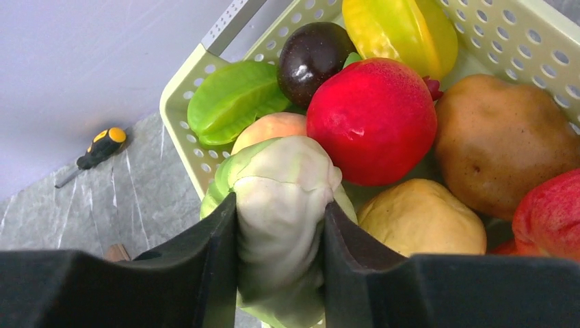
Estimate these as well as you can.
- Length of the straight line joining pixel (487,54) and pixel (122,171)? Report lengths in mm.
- 418 millimetres
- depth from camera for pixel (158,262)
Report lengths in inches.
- 2.5 inches
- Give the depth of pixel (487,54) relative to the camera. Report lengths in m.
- 0.186 metres
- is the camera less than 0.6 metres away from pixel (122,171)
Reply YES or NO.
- YES
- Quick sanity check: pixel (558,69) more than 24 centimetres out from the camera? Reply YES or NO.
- NO
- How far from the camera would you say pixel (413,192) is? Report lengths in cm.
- 16.4 centimetres
